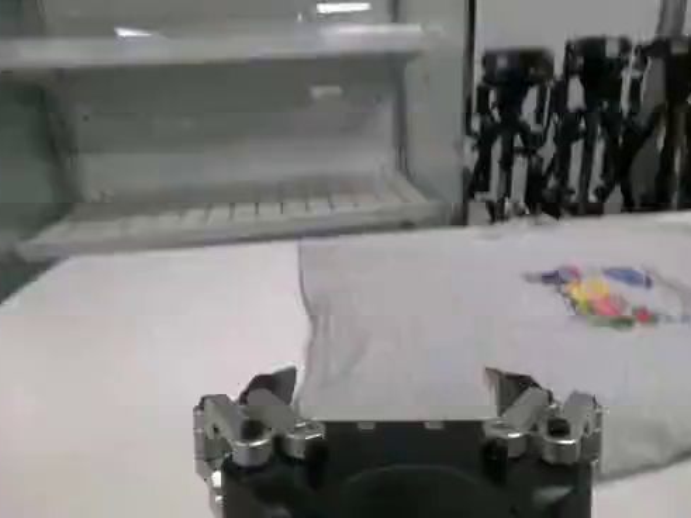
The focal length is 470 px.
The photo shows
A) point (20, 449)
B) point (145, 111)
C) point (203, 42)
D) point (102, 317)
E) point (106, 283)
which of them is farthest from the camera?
point (145, 111)

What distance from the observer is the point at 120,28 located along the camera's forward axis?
121.2cm

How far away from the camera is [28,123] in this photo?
3.779 ft

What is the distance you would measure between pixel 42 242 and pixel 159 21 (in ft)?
2.13

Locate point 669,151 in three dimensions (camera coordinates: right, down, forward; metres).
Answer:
(0.938, -0.312, 1.305)

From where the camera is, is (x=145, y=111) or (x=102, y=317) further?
(x=145, y=111)

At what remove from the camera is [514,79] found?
113.2 cm

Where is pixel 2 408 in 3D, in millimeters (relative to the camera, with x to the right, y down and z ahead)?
(-269, 118, 370)

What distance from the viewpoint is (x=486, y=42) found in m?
1.54

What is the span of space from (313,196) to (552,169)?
655 mm

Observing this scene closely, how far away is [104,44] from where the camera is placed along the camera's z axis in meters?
0.91

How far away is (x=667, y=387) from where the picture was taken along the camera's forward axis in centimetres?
33.2

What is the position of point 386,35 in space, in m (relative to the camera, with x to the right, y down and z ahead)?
(0.087, -0.475, 0.990)

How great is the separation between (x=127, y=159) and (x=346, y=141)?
2.012 ft

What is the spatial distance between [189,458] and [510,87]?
1.14 metres

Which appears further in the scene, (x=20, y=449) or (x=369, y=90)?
(x=369, y=90)

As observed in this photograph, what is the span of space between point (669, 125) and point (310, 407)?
1.46 metres

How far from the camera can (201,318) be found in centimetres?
49.1

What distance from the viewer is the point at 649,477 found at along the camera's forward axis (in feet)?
0.87

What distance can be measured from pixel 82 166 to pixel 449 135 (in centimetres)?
97.9

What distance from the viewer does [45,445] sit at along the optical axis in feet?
1.08

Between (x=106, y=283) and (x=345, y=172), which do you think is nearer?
(x=106, y=283)

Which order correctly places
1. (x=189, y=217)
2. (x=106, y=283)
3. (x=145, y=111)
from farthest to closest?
(x=145, y=111) → (x=189, y=217) → (x=106, y=283)
